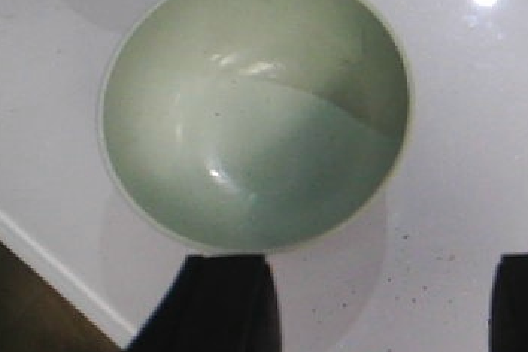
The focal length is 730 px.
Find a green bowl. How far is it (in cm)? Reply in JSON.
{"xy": [254, 108], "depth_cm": 35.1}
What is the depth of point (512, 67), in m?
0.381
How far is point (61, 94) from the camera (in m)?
0.376
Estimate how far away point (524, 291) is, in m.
0.105
